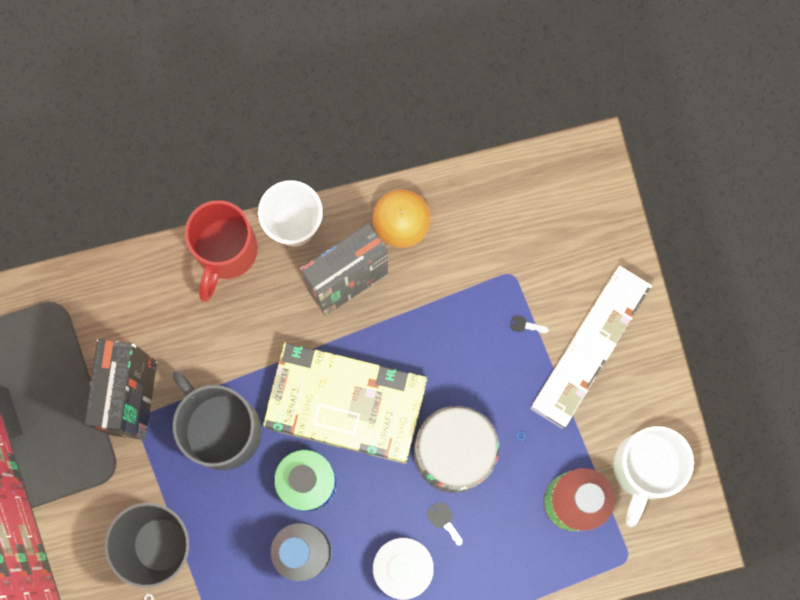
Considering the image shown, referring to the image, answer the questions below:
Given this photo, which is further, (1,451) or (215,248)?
(215,248)

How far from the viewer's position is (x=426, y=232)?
1976mm

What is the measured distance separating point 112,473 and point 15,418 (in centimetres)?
12.5

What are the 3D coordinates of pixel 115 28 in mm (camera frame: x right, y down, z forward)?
(-451, -430, 2743)

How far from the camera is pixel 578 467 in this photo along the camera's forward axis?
1971 mm

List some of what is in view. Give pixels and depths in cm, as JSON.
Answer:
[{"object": "mug", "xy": [652, 467], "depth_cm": 196.8}, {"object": "bottle", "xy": [403, 568], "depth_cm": 180.1}]

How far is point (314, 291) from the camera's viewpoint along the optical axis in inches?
72.94

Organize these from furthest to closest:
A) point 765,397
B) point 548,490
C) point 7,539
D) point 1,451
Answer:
point 765,397 > point 548,490 > point 1,451 > point 7,539

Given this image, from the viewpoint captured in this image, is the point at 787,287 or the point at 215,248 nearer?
the point at 215,248

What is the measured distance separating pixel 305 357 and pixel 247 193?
825 millimetres

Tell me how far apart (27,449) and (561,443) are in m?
0.607

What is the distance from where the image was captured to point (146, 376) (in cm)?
191.9

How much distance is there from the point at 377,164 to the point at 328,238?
722mm

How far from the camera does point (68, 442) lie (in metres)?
1.964

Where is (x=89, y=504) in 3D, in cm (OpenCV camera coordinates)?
(-35.3, 23.2, 196.4)

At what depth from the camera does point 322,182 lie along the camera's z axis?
2710 millimetres

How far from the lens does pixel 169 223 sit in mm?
2700

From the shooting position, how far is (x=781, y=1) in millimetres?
2753
